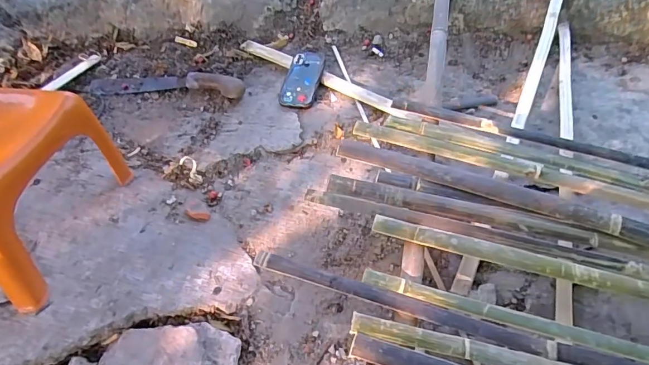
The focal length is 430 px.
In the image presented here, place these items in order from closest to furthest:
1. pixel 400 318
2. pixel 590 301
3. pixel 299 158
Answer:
pixel 400 318 < pixel 590 301 < pixel 299 158

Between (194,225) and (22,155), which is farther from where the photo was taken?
(194,225)

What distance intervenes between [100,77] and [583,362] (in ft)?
3.899

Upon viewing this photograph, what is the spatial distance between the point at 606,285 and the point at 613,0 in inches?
31.06

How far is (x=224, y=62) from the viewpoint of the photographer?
109.9cm

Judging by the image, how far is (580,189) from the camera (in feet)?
2.351

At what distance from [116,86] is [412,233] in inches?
33.62

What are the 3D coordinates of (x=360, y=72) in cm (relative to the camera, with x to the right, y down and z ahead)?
(9.0, -27.5, 106.6)

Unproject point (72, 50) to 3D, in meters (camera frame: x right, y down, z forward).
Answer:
(-0.691, -0.362, 1.172)

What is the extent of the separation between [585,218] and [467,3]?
2.229 ft

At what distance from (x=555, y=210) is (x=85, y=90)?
1.093m

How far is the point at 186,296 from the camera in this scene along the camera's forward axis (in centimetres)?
70.4

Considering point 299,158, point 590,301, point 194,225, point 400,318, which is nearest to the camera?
point 400,318

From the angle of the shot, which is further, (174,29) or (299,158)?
(174,29)

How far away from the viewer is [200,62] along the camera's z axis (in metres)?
1.100

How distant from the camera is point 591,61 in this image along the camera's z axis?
1.029 meters

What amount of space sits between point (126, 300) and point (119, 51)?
0.767 metres

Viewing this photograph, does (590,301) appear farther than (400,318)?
Yes

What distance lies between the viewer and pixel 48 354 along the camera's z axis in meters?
0.628

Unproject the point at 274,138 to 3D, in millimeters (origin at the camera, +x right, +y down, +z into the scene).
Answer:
(-109, -96, 933)

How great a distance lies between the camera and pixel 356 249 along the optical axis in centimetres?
76.5

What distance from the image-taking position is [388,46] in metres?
1.104

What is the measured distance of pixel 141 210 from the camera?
0.822 meters
